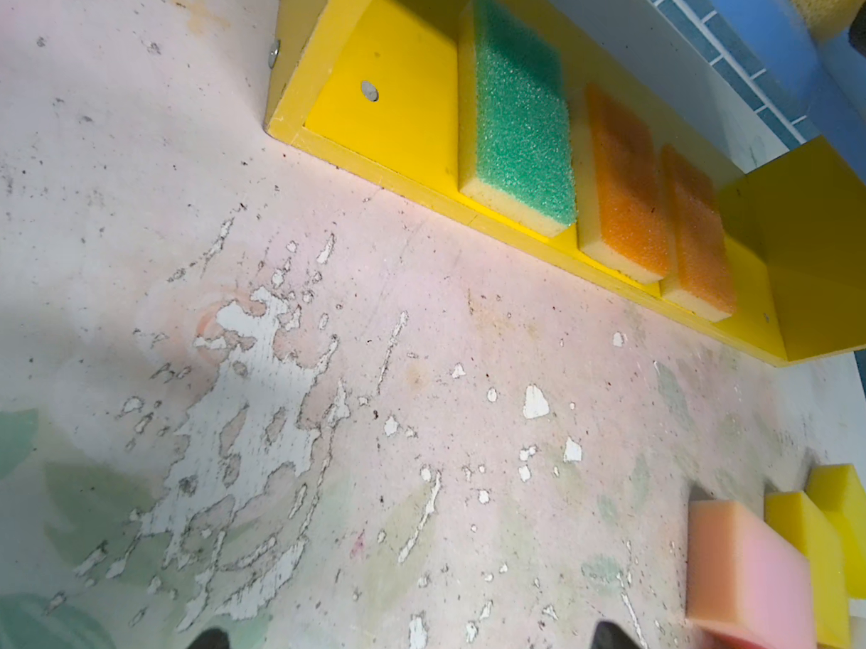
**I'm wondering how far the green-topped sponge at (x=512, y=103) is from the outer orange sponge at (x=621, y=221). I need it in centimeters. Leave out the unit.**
9.7

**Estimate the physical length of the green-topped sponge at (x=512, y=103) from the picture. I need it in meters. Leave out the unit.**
0.116

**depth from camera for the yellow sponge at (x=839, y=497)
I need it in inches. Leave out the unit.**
16.2

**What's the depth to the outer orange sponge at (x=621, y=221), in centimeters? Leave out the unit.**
29.3

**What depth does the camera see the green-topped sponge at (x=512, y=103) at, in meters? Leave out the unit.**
0.256

